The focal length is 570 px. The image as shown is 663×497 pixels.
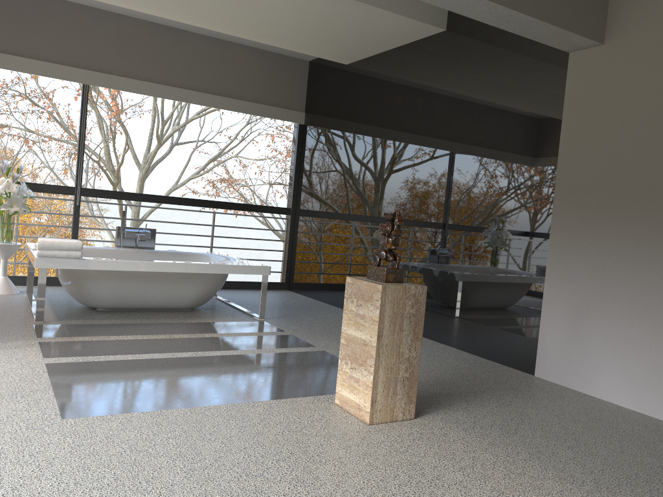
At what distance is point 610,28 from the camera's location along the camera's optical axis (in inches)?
149

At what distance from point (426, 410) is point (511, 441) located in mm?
500

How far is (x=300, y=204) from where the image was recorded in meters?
7.43

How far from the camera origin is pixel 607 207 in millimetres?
3730

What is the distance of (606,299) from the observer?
3699 mm

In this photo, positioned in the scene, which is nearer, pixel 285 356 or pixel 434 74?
pixel 285 356

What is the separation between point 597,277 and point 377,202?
8.59 feet

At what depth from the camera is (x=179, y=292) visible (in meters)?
5.20

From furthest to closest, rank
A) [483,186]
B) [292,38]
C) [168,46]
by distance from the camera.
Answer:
[168,46] → [292,38] → [483,186]

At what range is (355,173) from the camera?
20.8 ft

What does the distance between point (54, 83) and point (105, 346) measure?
5.26m

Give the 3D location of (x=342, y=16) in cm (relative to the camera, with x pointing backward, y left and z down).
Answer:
(-508, -10, -200)

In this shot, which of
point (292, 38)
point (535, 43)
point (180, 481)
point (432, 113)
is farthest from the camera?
point (292, 38)

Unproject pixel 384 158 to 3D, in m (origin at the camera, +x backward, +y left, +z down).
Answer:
(-5.88, -0.55, -0.86)

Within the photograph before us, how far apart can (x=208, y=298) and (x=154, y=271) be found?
0.80 meters

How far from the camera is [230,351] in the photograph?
406cm

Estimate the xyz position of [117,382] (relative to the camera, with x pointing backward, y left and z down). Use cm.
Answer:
(-313, 117, 76)

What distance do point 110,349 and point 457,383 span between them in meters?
2.29

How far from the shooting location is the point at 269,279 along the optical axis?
371 inches

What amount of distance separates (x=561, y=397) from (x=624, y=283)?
822 mm

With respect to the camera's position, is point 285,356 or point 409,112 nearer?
point 285,356

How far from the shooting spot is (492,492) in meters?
2.22

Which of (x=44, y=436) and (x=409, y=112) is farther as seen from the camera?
(x=409, y=112)
